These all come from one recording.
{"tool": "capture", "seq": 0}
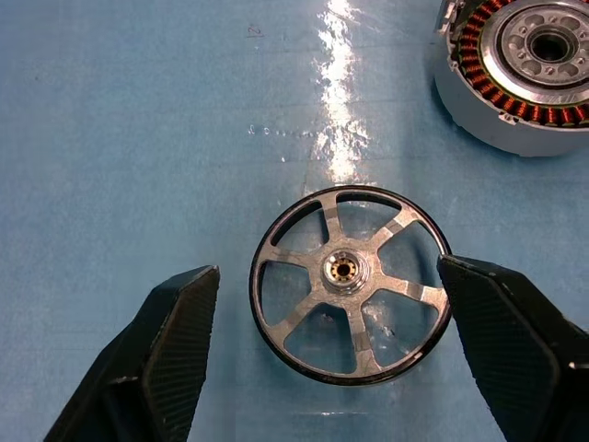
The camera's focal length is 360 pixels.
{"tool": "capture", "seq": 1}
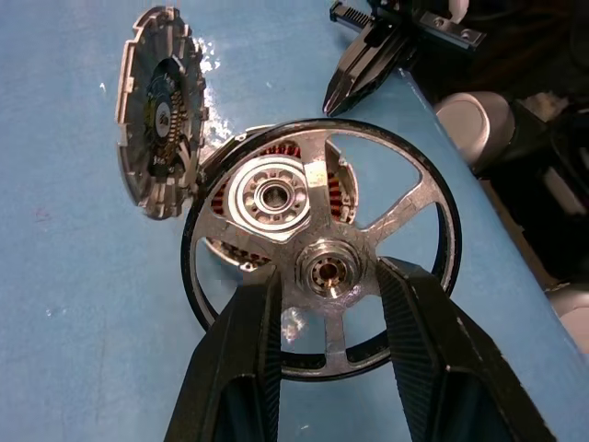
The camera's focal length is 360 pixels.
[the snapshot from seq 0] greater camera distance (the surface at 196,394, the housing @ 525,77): The housing @ 525,77
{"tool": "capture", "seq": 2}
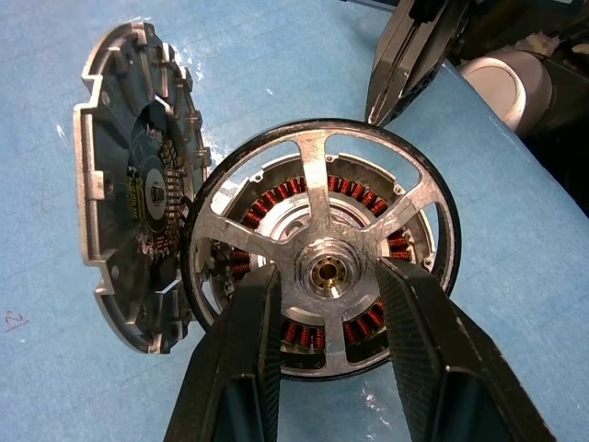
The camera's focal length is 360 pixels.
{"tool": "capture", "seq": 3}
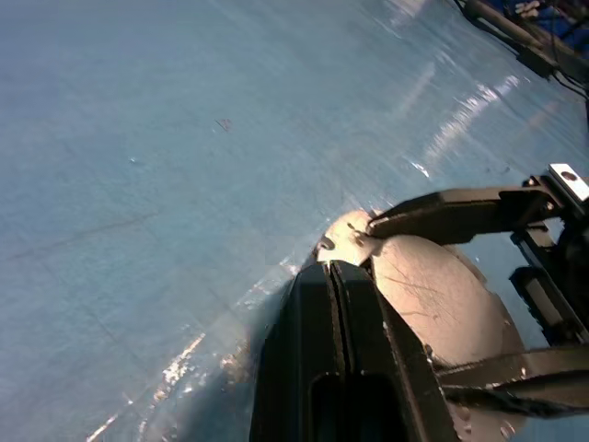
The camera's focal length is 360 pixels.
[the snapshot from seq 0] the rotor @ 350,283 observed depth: 139 millimetres
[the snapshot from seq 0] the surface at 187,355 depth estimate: 77 millimetres
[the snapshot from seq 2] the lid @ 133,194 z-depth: 91 millimetres
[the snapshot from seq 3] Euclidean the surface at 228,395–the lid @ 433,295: 74 millimetres
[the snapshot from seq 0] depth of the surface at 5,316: 179 millimetres
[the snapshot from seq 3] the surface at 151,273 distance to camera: 111 millimetres
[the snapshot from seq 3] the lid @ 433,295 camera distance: 125 millimetres
